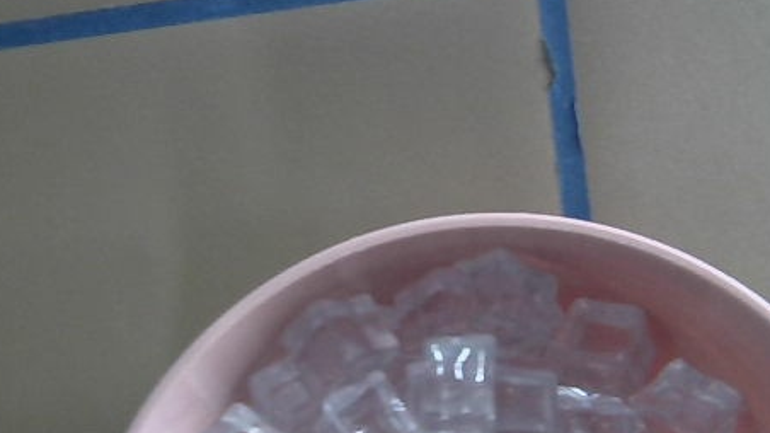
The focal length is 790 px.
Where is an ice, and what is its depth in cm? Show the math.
Location: (702, 408)
Endpoints: (645, 386), (731, 432)
Apparent size = sqrt((731 - 645)^2 + (432 - 386)^2) = 98 px
True size: about 2.8 cm
Depth = focal length * true size / apparent size = 790 * 2.8 / 98 = 22.6 cm
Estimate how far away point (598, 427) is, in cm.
23.4
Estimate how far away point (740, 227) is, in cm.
27.3
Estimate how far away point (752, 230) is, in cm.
27.3
